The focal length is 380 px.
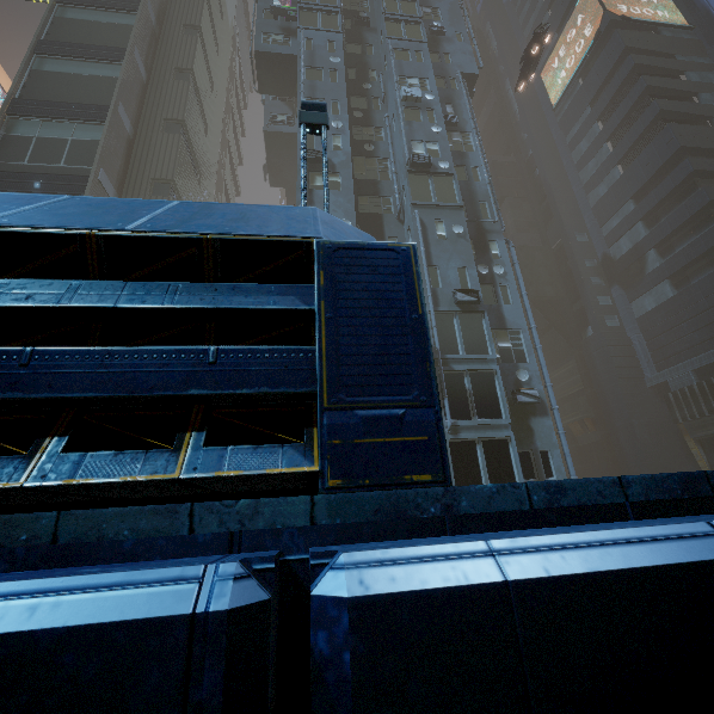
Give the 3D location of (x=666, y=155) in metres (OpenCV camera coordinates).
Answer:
(23.37, -15.17, 28.09)

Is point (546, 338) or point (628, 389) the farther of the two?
point (546, 338)

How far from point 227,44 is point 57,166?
33.8 metres

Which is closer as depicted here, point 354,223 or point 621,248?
point 354,223

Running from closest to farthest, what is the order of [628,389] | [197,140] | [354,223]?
[354,223]
[628,389]
[197,140]

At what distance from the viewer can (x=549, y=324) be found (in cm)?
3461

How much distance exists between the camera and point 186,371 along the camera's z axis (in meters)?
1.55

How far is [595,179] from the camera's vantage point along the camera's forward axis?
35.3 meters

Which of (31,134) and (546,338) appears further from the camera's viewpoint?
(546,338)

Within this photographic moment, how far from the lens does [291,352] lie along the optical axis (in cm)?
163

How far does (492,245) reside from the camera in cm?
2208

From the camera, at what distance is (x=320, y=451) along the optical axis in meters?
1.47

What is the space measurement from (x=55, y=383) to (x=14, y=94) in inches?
1341

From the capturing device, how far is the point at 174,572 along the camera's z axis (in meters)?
0.97

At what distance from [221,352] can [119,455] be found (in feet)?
1.70

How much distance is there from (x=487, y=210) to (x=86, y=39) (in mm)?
30102

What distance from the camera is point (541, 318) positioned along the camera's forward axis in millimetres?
34987

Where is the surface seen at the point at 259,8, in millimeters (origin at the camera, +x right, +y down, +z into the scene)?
(-7198, -25933, 28242)

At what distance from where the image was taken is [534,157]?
1570 inches

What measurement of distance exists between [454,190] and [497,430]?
13655mm

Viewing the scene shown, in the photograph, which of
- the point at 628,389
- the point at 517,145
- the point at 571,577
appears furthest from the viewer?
the point at 517,145

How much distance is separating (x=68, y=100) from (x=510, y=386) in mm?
31715

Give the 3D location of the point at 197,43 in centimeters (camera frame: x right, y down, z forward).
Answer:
(-1334, -2636, 3202)
